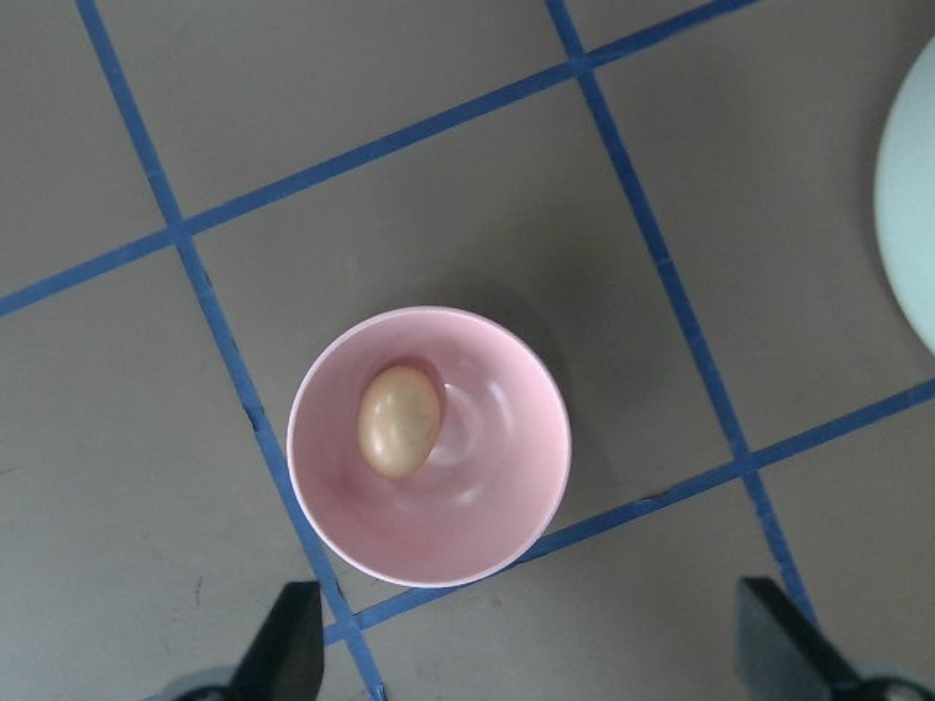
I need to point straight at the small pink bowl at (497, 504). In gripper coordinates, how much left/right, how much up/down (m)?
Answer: right: 0.001 / down: 0.042
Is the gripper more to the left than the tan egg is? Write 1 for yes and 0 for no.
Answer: 0
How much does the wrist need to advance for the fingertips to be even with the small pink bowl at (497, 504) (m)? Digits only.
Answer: 0.189
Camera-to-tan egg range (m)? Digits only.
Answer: 0.349
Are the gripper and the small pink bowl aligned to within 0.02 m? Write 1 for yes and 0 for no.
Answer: 0
